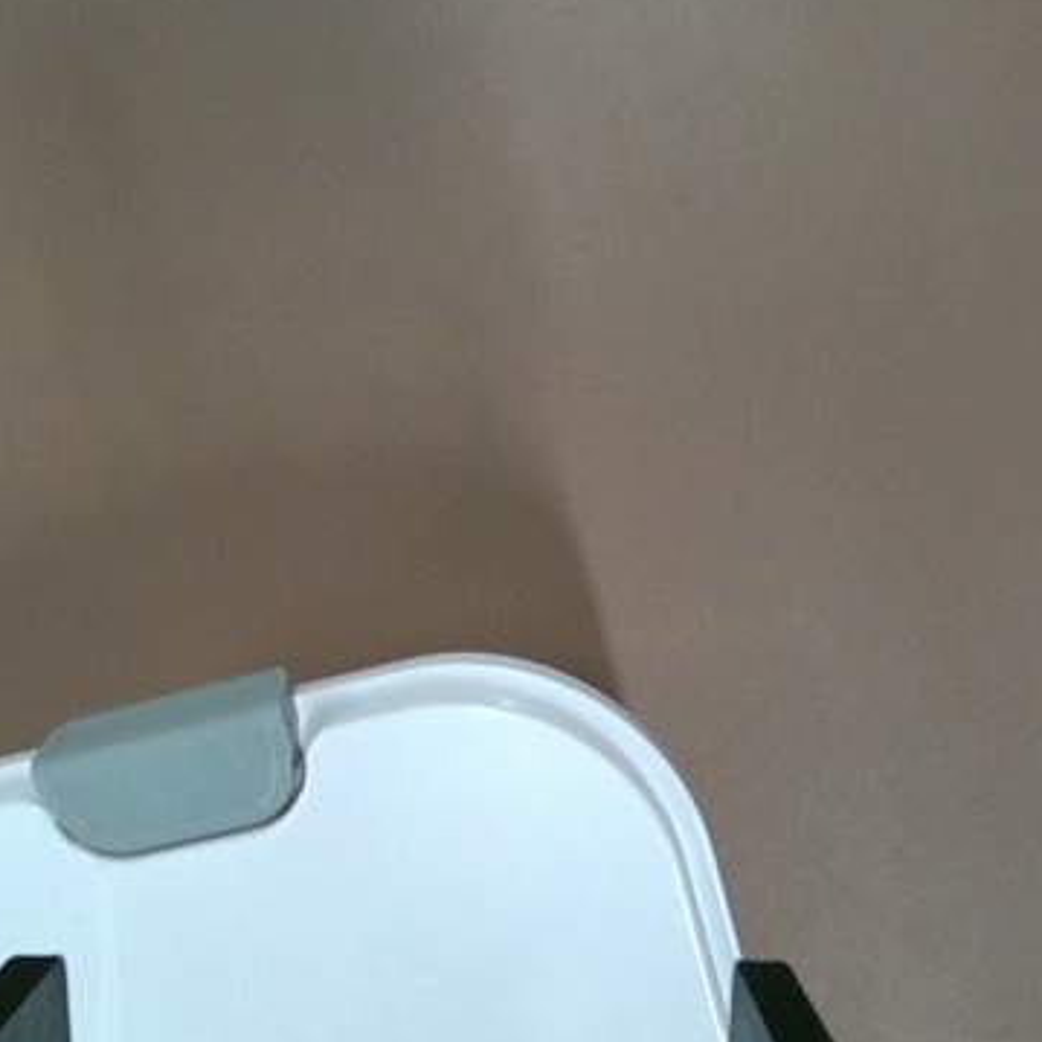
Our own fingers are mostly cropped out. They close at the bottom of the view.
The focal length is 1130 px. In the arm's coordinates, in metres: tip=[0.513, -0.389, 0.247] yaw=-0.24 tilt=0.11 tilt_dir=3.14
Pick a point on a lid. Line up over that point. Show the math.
Lid: at (404, 904)
Where the gripper would land: (470, 816)
Gap right in the image ≈ -0.016 m
Gap up in the image ≈ -0.022 m
Image right, in the arm's axes = (cos(yaw), sin(yaw)) = (cos(-0.24), sin(-0.24)) = (0.971, -0.238)
Image up, in the arm's axes = (-sin(yaw), cos(yaw)) = (0.238, 0.971)
Move = gap right × image right + gap up × image up = -0.016 × (0.971, -0.238) + (-0.022) × (0.238, 0.971) = (-0.021, -0.018) m
Goal = tip + move = (0.513, -0.389) + (-0.021, -0.018) = (0.492, -0.407) m
Length of the move = √((-0.021)² + (-0.018)²) = 0.028 m
Lined up before moving (within 0.02 m)? 0.028 ≥ 0.02, so no
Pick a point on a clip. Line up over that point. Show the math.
Clip: at (175, 761)
Where the gripper would land: (470, 816)
Gap right in the image ≈ -0.068 m
Gap up in the image ≈ 0.013 m
Image right, in the arm's axes = (cos(yaw), sin(yaw)) = (cos(-0.24), sin(-0.24)) = (0.971, -0.238)
Image up, in the arm's axes = (-sin(yaw), cos(yaw)) = (0.238, 0.971)
Move = gap right × image right + gap up × image up = -0.068 × (0.971, -0.238) + 0.013 × (0.238, 0.971) = (-0.063, 0.029) m
Goal = tip + move = (0.513, -0.389) + (-0.063, 0.029) = (0.450, -0.360) m
Length of the move = √((-0.063)² + 0.029²) = 0.069 m
Lined up before moving (within 0.02 m)? 0.069 ≥ 0.02, so no
